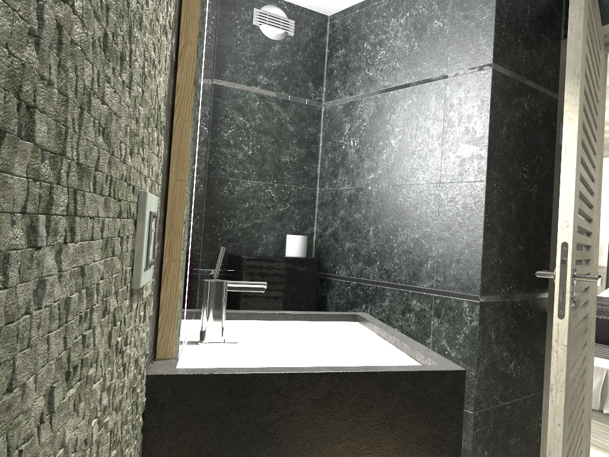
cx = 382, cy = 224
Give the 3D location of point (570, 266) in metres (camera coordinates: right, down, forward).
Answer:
(0.65, 0.15, 1.81)

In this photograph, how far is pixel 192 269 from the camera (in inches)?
52.8

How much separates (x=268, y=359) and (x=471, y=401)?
118 centimetres

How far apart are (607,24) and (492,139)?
93cm

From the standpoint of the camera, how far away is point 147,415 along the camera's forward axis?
91 cm

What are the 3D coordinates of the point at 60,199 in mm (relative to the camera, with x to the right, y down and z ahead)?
(-227, -18, 367)

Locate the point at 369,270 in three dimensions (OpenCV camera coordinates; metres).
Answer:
(-0.08, 0.27, 3.04)

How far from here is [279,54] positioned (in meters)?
3.29

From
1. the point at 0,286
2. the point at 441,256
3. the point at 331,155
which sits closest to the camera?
the point at 0,286

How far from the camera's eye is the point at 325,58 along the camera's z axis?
3486 millimetres

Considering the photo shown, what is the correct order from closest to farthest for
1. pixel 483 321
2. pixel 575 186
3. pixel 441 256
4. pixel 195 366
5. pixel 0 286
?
pixel 0 286 < pixel 195 366 < pixel 575 186 < pixel 483 321 < pixel 441 256

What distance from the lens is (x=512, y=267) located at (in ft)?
8.75

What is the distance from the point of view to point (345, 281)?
3.19 meters

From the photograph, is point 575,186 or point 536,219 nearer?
point 575,186

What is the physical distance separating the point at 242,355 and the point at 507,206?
4.99 feet

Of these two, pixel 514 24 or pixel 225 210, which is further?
pixel 225 210

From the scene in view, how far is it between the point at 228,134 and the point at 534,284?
197cm

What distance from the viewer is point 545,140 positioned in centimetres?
286

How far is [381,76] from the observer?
3078 millimetres

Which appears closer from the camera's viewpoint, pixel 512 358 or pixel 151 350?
pixel 151 350

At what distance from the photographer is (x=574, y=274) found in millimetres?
1840

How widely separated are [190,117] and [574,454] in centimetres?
203

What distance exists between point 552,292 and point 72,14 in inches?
111
